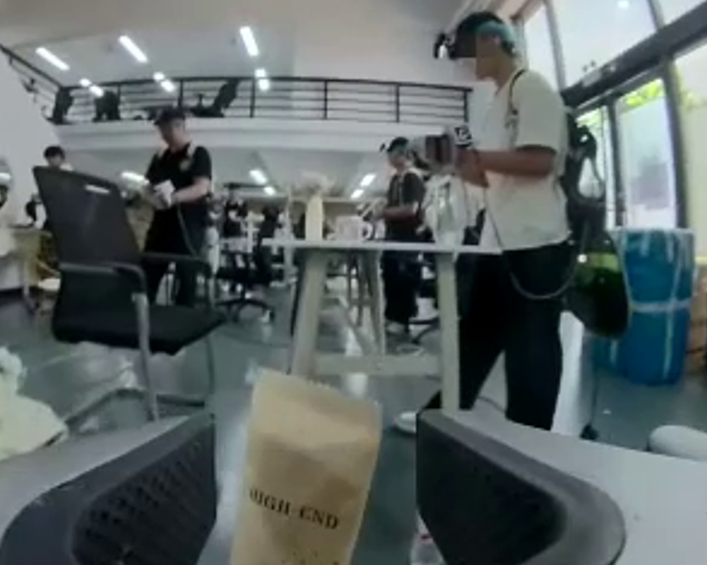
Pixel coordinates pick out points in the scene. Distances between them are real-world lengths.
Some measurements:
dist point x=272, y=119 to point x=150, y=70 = 2.79 m
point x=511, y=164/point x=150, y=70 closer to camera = point x=511, y=164
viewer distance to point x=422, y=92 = 5.65 m
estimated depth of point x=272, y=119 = 5.26 m
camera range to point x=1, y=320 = 2.11 m
